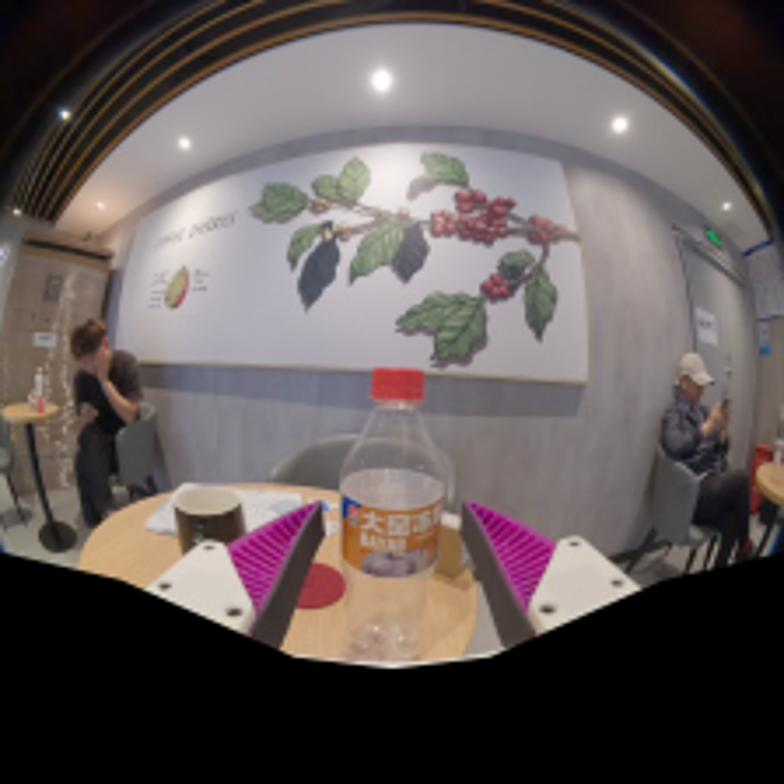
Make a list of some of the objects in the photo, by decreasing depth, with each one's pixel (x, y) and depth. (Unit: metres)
- coffee plant wall picture: [432, 257], 1.242 m
- gray chair: [316, 463], 1.104 m
- white paper: [257, 505], 0.495 m
- red round coaster: [323, 586], 0.298 m
- black cup: [201, 512], 0.261 m
- clear plastic bottle: [393, 477], 0.164 m

